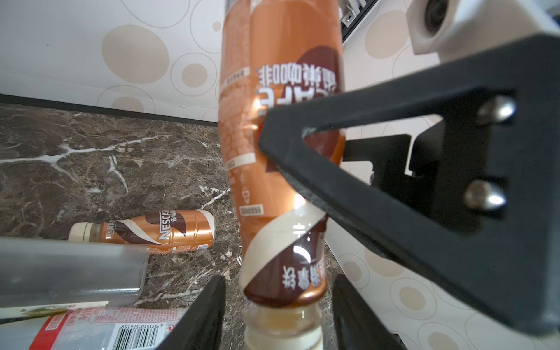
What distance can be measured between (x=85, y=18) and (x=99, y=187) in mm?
235

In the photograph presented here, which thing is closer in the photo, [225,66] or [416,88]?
[416,88]

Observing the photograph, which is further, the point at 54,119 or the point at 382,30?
the point at 382,30

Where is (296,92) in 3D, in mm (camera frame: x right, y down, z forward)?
(7, -31, 78)

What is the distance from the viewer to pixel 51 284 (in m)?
0.180

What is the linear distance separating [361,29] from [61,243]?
712mm

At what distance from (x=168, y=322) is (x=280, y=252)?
8.88 inches

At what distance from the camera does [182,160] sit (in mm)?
415

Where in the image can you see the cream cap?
(283, 342)

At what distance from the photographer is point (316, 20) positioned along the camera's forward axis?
0.084 meters

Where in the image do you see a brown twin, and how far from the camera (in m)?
[158, 232], 0.260 m

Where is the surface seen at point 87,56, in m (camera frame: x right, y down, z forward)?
(-0.315, -0.184, 0.323)

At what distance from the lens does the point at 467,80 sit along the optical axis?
5.3 centimetres

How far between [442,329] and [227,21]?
73.1 centimetres

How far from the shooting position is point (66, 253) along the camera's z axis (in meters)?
0.197

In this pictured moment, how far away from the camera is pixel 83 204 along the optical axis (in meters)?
0.269

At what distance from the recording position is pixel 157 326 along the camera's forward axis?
0.207m

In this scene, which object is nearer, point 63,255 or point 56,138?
point 63,255

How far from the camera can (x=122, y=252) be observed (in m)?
0.225
